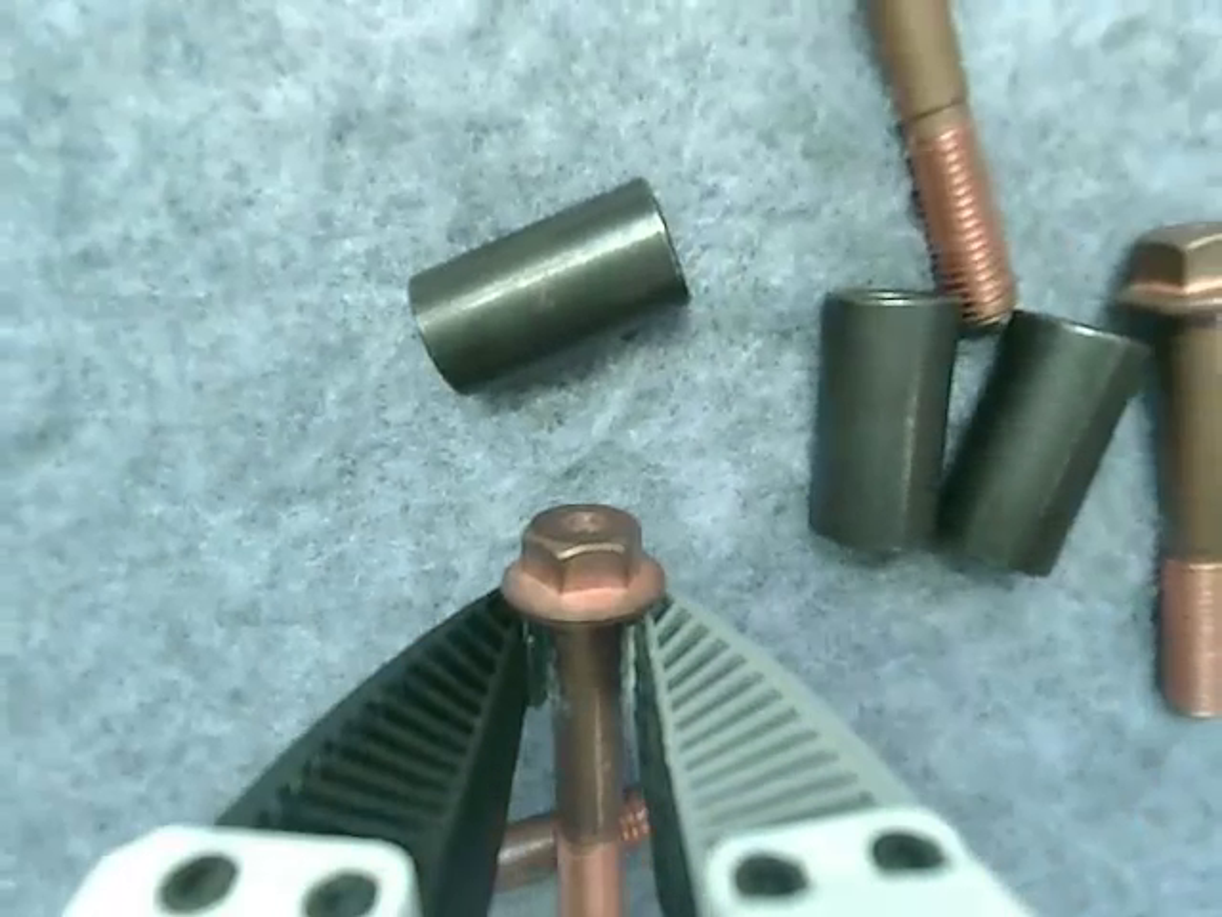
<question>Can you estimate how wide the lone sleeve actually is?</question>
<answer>1.6 centimetres</answer>
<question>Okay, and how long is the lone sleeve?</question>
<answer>3.4 centimetres</answer>
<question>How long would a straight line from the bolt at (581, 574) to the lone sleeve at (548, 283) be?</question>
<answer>3.7 centimetres</answer>
